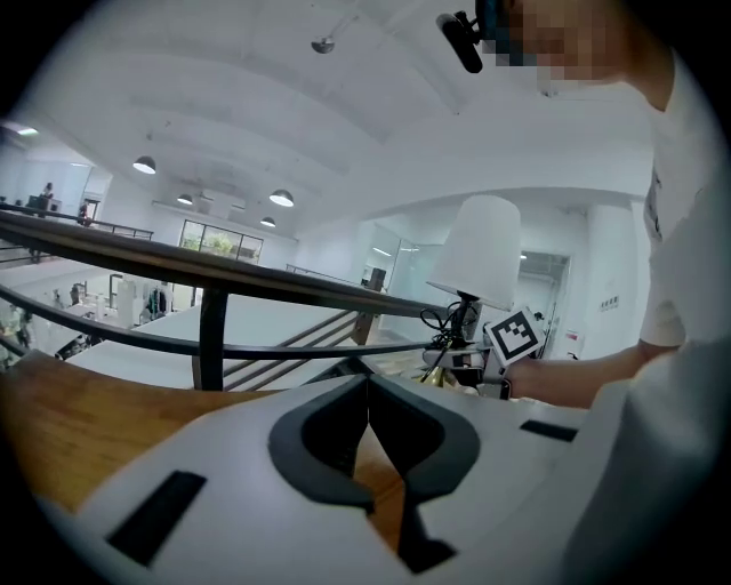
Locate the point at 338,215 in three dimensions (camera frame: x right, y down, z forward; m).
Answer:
(-0.575, -1.598, 3.374)

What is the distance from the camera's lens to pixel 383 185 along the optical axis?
2354 mm

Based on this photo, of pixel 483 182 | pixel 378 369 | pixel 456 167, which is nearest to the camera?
pixel 483 182

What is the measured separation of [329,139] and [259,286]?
3.601 meters

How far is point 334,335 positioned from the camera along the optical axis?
2235mm

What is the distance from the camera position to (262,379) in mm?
1643

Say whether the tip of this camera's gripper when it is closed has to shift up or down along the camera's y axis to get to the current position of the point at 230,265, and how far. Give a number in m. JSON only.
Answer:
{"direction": "up", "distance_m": 0.112}

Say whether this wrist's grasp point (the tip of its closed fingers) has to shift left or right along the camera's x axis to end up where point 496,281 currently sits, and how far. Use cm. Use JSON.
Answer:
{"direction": "right", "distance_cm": 17.7}

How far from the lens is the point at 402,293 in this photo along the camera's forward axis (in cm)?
402.3

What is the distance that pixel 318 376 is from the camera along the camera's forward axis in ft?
6.910

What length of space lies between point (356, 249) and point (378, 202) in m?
1.035

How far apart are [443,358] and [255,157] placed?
4992 millimetres

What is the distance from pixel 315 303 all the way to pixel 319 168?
13.619 ft

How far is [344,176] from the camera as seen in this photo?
11.205 ft

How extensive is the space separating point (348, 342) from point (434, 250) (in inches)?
105.68

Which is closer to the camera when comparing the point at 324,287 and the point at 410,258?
the point at 324,287

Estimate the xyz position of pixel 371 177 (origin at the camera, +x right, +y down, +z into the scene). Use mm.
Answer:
(91, -1947, 2609)

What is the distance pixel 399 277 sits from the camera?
13.033ft

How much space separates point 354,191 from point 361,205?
0.495 metres

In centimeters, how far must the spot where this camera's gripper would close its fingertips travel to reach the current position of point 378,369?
216.0

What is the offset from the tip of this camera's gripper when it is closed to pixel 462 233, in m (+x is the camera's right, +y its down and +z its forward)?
(0.145, -0.148, 0.139)

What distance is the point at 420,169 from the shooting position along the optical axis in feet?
5.993

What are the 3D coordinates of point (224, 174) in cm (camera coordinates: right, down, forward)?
(-392.4, -327.5, 340.0)

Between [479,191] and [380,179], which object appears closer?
[479,191]

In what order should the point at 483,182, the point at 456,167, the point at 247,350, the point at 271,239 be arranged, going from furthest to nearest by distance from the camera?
the point at 271,239, the point at 456,167, the point at 483,182, the point at 247,350

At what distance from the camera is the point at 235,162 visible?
3.062 metres

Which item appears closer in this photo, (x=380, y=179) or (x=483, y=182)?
(x=483, y=182)
